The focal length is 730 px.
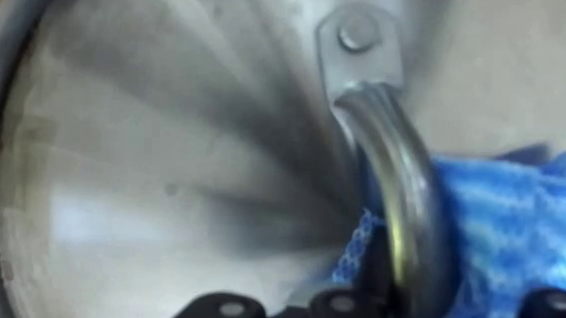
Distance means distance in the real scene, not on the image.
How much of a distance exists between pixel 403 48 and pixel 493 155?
0.114ft

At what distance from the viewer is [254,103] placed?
167 millimetres

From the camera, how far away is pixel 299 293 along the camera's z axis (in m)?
0.17

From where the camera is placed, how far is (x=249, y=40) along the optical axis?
0.539 ft

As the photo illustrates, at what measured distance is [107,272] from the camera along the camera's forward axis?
17.5 centimetres

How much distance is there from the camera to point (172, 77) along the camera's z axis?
0.17m

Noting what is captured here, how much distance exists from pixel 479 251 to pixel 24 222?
0.341 ft

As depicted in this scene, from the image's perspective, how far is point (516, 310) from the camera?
13.4 cm

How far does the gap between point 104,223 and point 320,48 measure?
65 mm

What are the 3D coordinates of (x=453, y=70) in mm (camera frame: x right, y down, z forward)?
(39, -20, 170)

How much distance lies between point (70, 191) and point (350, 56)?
0.07 m

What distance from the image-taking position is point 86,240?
173 millimetres

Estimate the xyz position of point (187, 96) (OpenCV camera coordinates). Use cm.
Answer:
(-2.2, -1.4, 16.7)

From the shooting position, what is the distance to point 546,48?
0.575 ft

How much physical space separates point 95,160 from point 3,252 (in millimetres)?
32

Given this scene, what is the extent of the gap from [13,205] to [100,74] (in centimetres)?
3.8

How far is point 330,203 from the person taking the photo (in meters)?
0.17

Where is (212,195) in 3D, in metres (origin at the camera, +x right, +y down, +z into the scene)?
(-0.017, 0.009, 0.172)
